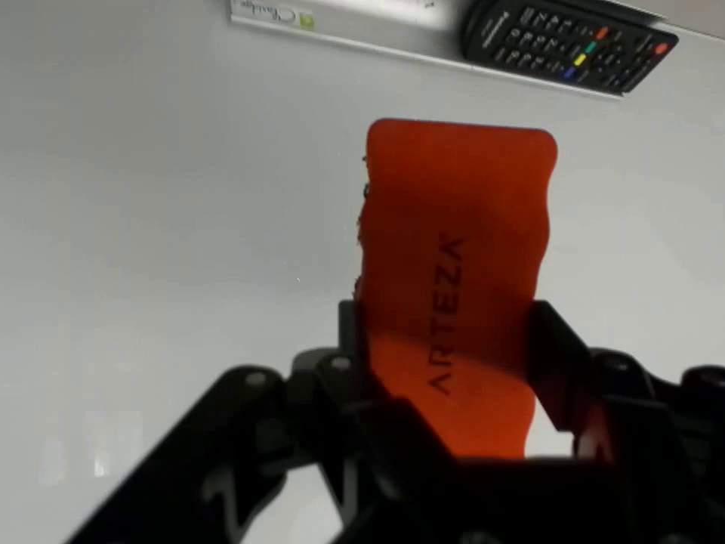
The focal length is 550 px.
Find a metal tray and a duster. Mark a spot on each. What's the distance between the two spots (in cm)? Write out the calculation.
Metal tray: pixel (366, 29), depth ≈ 34.4 cm
Duster: pixel (457, 190), depth ≈ 14.9 cm
Gap across the image ≈ 13.0 cm
Depth gap = 34.4 − 14.9 = 19.5 cm
Distance = √(gap across the image² + depth gap²) = √(13.0² + 19.5²) = 23.4 cm
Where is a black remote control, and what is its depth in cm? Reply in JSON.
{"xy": [566, 45], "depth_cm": 37.5}
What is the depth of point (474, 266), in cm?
15.2
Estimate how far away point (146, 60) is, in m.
0.301
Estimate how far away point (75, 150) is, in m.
0.286
